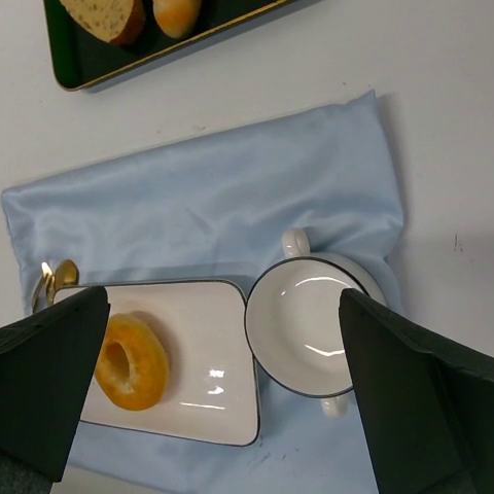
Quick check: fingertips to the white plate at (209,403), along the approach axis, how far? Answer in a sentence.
The forward offset of the white plate from the gripper's fingertips along the approach axis is 49 mm.
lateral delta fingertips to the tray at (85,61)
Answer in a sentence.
The lateral move that lines the hand up with the tray at (85,61) is 166 mm left.
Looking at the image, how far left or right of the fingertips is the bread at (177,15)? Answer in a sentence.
The side offset from the fingertips to the bread at (177,15) works out to 51 mm left.
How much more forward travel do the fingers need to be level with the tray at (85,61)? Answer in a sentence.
The forward offset of the tray at (85,61) from the gripper's fingertips along the approach axis is 362 mm.
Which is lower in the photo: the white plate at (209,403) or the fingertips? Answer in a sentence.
In the photo, the white plate at (209,403) appears lower than the fingertips.
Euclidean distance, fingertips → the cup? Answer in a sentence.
The separation between the fingertips and the cup measures 211 mm.
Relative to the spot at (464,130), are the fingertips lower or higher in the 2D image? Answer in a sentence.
In the 2D image, the fingertips appear lower than the spot at (464,130).
